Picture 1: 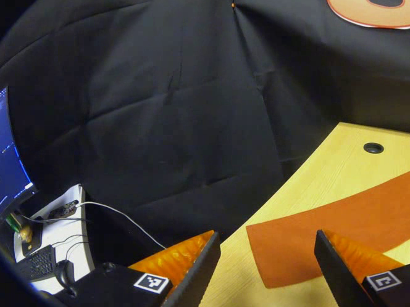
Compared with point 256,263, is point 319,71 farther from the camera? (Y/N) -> Y
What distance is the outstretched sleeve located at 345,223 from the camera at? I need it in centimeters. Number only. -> 20.0
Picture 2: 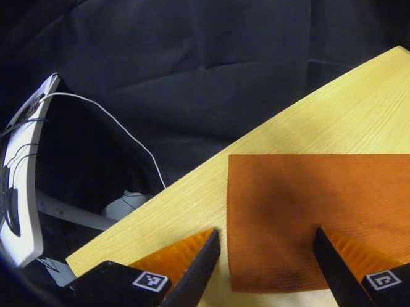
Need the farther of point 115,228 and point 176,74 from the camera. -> point 176,74
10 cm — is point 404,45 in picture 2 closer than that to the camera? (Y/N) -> N
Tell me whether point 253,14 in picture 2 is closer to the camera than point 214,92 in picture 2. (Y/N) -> Y
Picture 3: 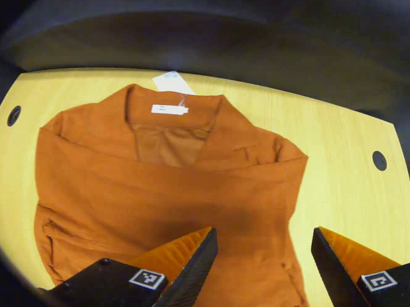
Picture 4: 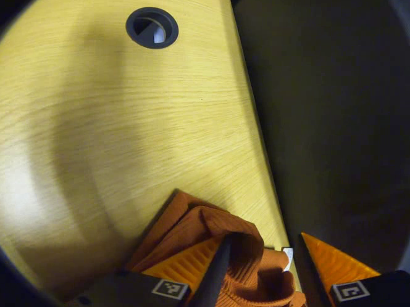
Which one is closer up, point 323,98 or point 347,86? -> point 347,86
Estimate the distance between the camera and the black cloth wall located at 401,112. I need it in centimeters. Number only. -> 10.1
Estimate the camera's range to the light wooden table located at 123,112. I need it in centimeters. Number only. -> 16.3
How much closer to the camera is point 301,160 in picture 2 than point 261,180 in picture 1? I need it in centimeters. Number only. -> 51.7
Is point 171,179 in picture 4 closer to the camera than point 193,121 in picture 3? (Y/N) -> Y
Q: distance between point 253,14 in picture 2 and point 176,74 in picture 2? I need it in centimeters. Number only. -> 24.9
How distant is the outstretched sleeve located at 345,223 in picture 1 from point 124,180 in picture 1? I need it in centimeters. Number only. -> 59.7
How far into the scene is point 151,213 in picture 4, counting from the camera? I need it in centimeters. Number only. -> 17.4
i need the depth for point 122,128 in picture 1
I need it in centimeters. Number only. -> 54.4
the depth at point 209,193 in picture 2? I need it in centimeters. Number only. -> 15.6
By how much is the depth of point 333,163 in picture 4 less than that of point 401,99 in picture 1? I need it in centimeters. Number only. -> 10.6
